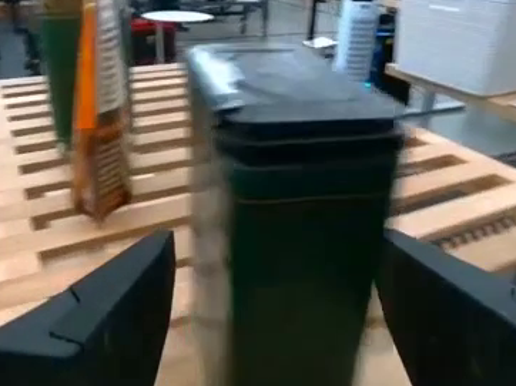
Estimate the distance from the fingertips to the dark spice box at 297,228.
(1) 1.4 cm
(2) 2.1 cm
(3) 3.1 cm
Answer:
(3) 3.1 cm
